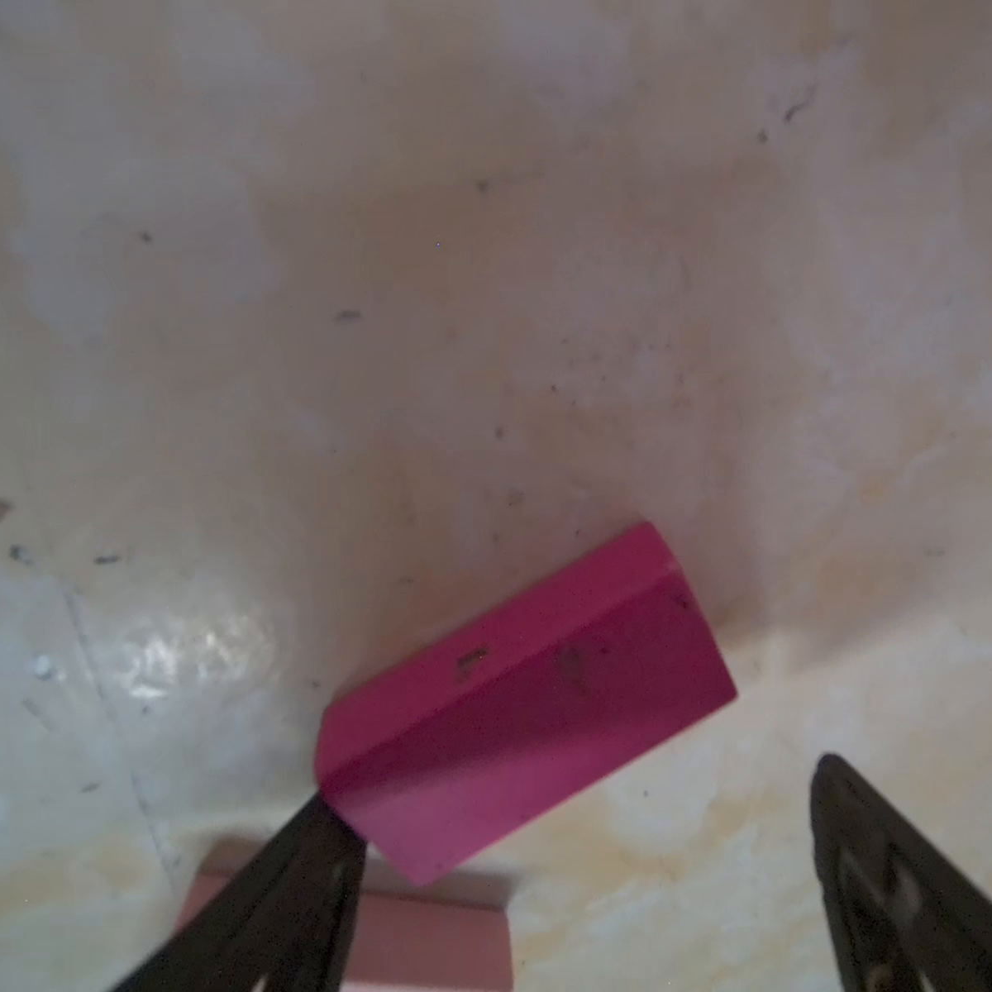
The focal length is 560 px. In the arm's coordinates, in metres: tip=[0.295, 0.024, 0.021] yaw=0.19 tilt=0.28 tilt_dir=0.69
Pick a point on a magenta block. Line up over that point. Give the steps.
Magenta block: at (524, 687)
Going straight down, the gripper lands at: (583, 807)
Error right in the picture ≈ -0.010 m
Error up in the picture ≈ 0.026 m
Picture right, in the arm's axes = (cos(yaw), sin(yaw)) = (cos(0.19), sin(0.19)) = (0.982, 0.189)
Picture up, in the arm's axes = (-sin(yaw), cos(yaw)) = (-0.189, 0.982)
Move = error right * picture right + error up * picture up = -0.010 * (0.982, 0.189) + 0.026 * (-0.189, 0.982) = (-0.015, 0.024) m
Target = tip + move = (0.295, 0.024) + (-0.015, 0.024) = (0.280, 0.048) m
Distance to move = sqrt((-0.015)^2 + 0.024^2) = 0.028 m
Lined up to begin with (within 0.02 m)? 0.028 >= 0.02, so no
